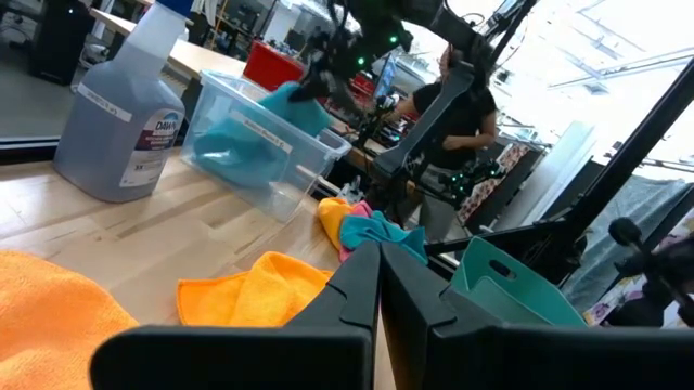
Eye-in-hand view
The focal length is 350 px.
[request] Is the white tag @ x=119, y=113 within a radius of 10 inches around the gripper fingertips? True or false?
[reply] false
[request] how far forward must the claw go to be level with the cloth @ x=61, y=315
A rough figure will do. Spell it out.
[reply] four inches
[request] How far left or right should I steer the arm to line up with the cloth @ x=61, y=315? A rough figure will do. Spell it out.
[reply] eight inches to the left
